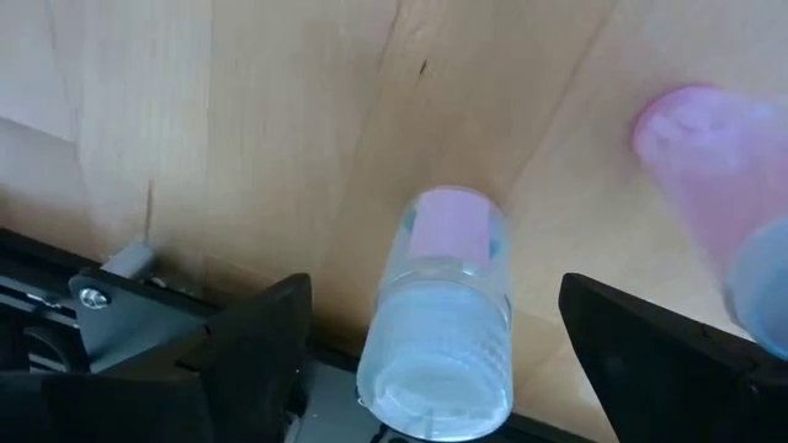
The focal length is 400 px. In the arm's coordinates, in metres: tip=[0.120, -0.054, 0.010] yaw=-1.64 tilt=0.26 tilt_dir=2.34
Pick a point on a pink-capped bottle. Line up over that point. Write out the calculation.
Pink-capped bottle: at (438, 313)
Going straight down, the gripper lands at: (434, 294)
Error right in the picture: about 0.003 m
Error up in the picture: about 0.017 m (as if seen from straight overhead; perspective puts the point's pixel below the landing spot)
Picture right, in the arm's axes = (cos(yaw), sin(yaw)) = (cos(-1.64), sin(-1.64)) = (-0.069, -0.998)
Picture up, in the arm's axes = (-sin(yaw), cos(yaw)) = (0.998, -0.069)
Move = error right * picture right + error up * picture up = 0.003 * (-0.069, -0.998) + 0.017 * (0.998, -0.069) = (0.017, -0.004) m
Target = tip + move = (0.120, -0.054) + (0.017, -0.004) = (0.137, -0.058) m
Length of the move = sqrt(0.017^2 + (-0.004)^2) = 0.017 m
Lined up before the move (within 0.02 m)? 0.017 < 0.02, so yes
